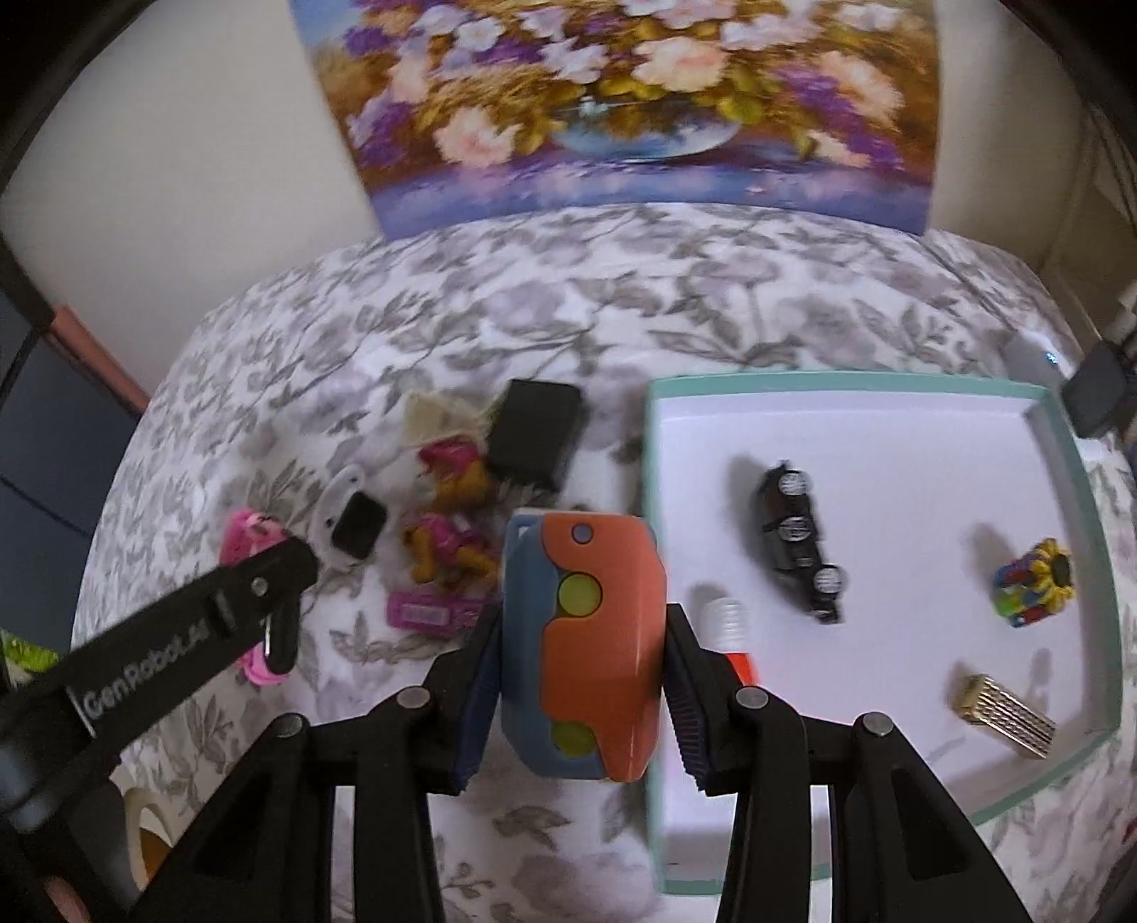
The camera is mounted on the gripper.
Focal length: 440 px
What's the blue-and-orange toy at (x=582, y=584)'s width (cm)? Leave out the unit.
3.9
closer to camera: the black toy car or the blue-and-orange toy at (x=582, y=584)?
blue-and-orange toy
